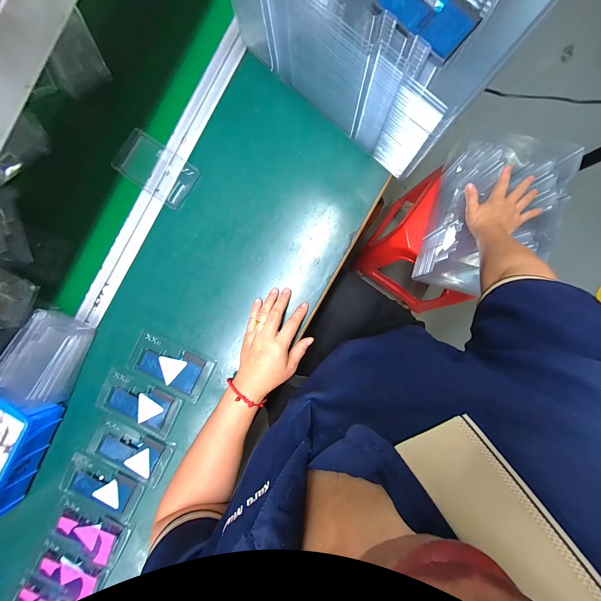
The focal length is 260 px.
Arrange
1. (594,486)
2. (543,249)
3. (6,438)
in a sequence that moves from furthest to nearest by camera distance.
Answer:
1. (543,249)
2. (6,438)
3. (594,486)

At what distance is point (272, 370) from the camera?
0.366m

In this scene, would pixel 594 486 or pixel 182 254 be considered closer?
pixel 594 486

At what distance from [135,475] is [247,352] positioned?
11.24 inches

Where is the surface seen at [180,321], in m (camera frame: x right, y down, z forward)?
(-0.193, 0.034, 0.411)

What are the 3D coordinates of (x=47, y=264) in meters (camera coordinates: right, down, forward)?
(-0.419, -0.059, 0.424)

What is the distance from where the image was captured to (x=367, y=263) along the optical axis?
0.979m

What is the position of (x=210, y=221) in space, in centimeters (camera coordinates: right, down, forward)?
(-14.5, -12.7, 41.1)

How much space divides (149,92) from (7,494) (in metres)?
0.756

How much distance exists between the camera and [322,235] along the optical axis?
0.405 meters

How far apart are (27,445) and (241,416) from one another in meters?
0.325

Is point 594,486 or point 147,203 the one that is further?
point 147,203

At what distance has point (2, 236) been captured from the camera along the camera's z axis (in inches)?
15.50

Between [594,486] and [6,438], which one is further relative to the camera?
[6,438]

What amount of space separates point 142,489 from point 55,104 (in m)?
0.645

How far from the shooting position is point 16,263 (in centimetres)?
39.7

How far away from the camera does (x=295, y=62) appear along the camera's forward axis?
0.359 meters

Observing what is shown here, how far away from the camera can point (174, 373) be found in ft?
1.338

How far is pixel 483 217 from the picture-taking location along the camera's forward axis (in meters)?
0.514

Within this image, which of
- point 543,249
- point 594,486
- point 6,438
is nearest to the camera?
point 594,486

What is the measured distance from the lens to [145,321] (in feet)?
1.342

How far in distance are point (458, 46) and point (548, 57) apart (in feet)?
4.593

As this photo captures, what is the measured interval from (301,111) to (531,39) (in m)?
1.377
